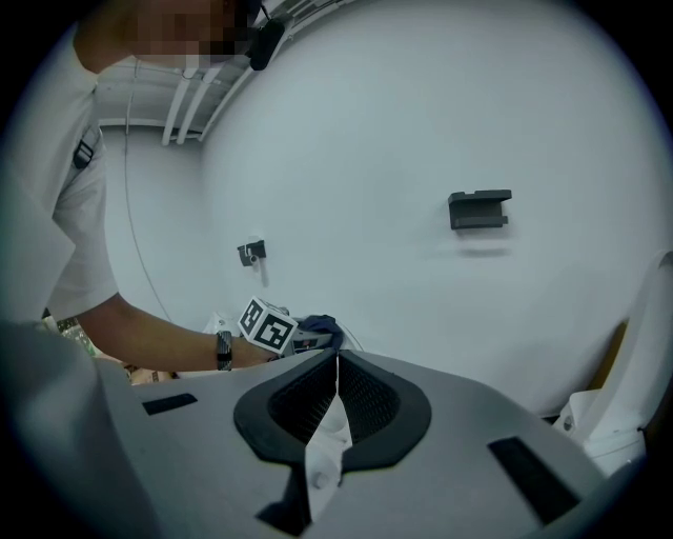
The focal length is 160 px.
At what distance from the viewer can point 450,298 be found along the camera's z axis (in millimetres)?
466

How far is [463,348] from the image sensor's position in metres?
0.47

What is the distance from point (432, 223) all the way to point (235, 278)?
55.73 inches

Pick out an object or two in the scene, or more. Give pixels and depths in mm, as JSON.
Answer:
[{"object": "cloth", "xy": [320, 327], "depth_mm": 331}]

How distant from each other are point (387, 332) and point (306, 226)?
58.0 centimetres

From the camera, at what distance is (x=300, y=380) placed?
0.231ft

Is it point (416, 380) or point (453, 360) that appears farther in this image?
point (453, 360)

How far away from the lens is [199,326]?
1.29 m

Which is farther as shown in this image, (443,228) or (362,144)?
(362,144)

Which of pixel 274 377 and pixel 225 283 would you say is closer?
pixel 274 377

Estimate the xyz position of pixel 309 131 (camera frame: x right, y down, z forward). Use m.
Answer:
(-0.133, -0.641, 0.580)

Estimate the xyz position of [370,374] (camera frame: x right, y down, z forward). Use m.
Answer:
(0.017, 0.054, 0.074)

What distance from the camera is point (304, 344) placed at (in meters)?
0.29

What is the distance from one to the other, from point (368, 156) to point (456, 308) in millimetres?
620

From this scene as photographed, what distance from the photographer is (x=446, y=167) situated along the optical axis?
384 mm

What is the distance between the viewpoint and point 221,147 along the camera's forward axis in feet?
3.28

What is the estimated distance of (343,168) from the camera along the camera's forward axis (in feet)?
1.82

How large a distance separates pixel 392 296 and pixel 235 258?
1.19 meters
